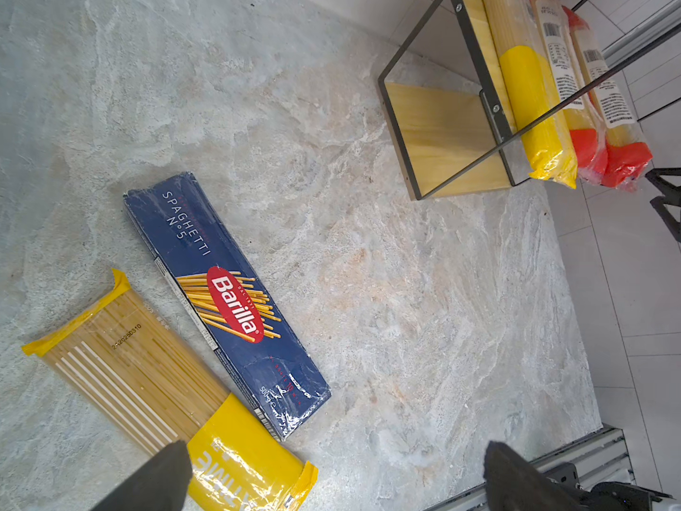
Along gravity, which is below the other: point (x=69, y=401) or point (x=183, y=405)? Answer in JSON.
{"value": "point (x=69, y=401)"}

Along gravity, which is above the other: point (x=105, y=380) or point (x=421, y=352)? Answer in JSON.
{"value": "point (x=105, y=380)"}

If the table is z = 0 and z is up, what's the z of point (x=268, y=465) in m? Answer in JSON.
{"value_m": 0.026}

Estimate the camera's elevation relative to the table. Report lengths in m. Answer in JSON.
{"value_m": 0.360}

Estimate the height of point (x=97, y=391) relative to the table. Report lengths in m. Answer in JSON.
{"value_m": 0.023}

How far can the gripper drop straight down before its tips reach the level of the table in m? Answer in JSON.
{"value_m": 0.268}

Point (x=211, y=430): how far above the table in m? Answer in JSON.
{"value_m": 0.026}

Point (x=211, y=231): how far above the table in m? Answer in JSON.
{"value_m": 0.030}

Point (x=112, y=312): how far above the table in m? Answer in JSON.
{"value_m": 0.024}

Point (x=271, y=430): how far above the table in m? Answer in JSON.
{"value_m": 0.025}

